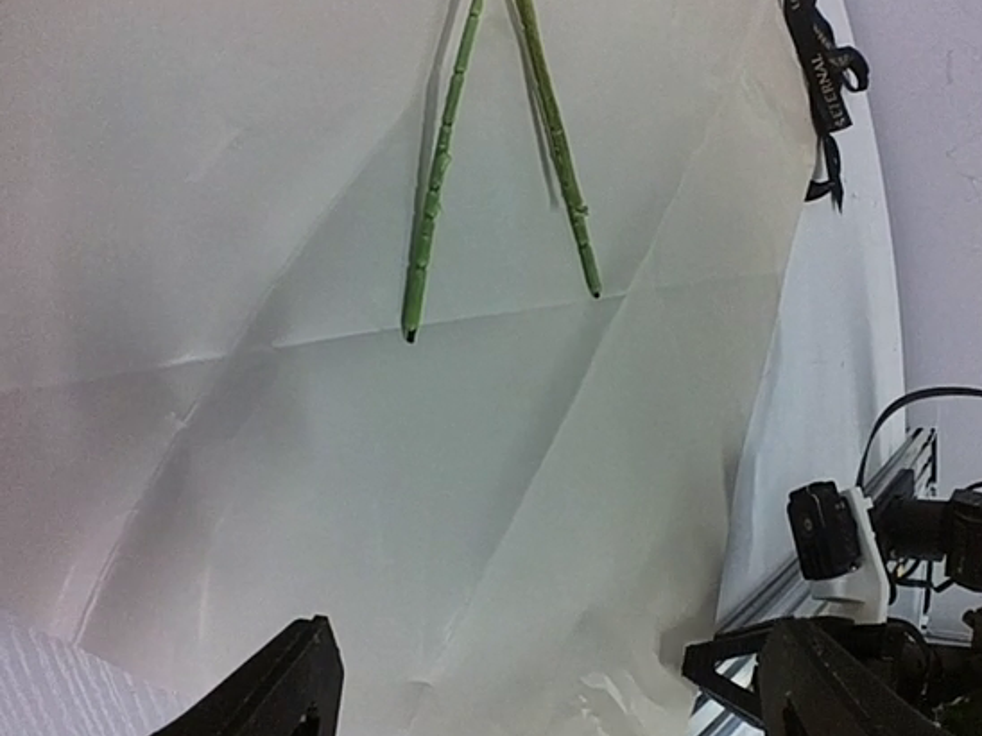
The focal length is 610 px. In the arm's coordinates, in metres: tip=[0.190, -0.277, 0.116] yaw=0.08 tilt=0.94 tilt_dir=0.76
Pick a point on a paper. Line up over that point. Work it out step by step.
Paper: at (495, 496)
Going straight down, the gripper lands at: (295, 533)
Gap right in the image ~ 0.081 m
Gap up in the image ~ 0.006 m
Image right, in the arm's axes = (cos(yaw), sin(yaw)) = (cos(0.08), sin(0.08)) = (0.997, 0.080)
Image up, in the arm's axes = (-sin(yaw), cos(yaw)) = (-0.080, 0.997)
Move = gap right * image right + gap up * image up = 0.081 * (0.997, 0.080) + 0.006 * (-0.080, 0.997) = (0.080, 0.012) m
New position = tip + move = (0.190, -0.277) + (0.080, 0.012) = (0.270, -0.265) m
Length of the move = sqrt(0.080**2 + 0.012**2) = 0.081 m
Lined up before the move (within 0.02 m)? 0.081 >= 0.02, so no
